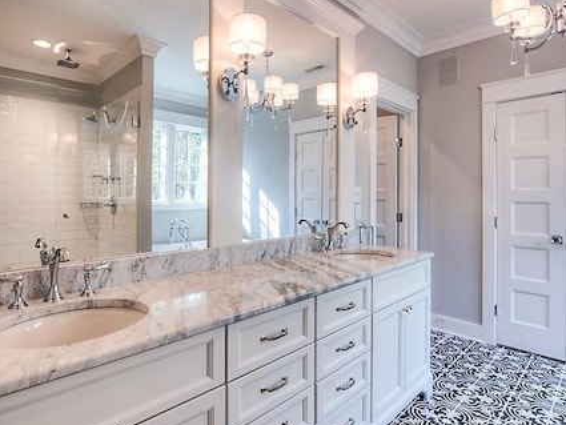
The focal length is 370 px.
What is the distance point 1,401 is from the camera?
716 mm

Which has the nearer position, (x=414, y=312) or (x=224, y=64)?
(x=224, y=64)

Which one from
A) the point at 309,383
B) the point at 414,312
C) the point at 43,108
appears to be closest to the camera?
the point at 43,108

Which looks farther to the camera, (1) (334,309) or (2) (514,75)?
(2) (514,75)

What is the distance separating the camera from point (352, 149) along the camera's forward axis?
2794 millimetres

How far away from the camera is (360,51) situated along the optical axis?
2868 mm

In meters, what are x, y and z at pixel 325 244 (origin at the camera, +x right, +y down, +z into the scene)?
(0.28, 0.21, 2.51)

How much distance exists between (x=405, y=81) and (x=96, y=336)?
3.27 meters

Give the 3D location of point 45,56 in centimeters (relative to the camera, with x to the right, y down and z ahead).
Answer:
(-90, -59, 130)

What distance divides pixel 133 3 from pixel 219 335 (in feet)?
4.71

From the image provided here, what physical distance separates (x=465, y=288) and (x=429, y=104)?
172cm

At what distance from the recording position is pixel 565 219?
2997 mm

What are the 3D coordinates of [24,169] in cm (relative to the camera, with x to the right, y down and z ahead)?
(-93, -15, 124)

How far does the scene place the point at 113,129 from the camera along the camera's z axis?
58.4 inches

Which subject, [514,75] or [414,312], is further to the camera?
[514,75]

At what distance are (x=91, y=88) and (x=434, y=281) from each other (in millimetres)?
3348

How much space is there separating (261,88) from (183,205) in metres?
0.89

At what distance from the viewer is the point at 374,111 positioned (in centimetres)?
304

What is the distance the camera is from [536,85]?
3.05 meters

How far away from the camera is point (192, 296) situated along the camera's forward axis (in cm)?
134

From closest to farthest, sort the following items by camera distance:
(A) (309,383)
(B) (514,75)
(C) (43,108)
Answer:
(C) (43,108), (A) (309,383), (B) (514,75)

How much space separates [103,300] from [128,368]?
425 millimetres

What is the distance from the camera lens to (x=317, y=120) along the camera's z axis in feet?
8.40
